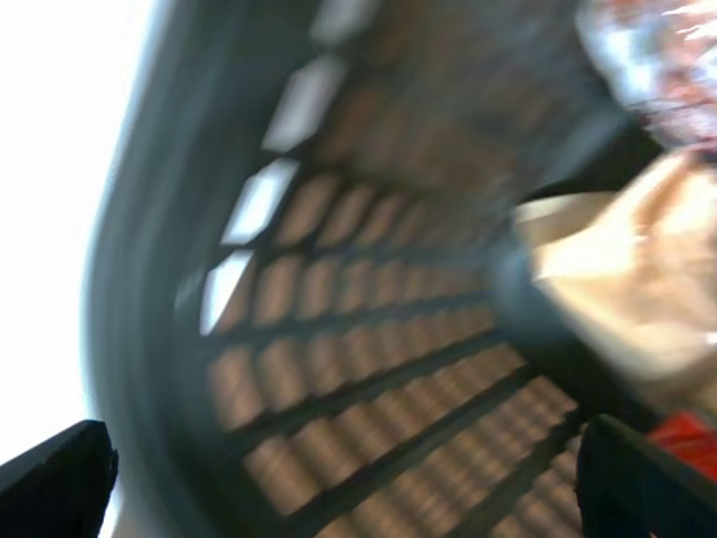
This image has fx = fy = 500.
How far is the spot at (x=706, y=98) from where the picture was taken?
8.9 inches.

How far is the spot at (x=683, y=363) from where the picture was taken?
9.5 inches.

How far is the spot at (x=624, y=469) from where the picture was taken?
2.9 inches.

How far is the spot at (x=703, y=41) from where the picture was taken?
8.6 inches.

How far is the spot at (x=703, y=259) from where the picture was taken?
9.6 inches.

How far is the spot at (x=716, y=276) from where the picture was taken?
9.5 inches.

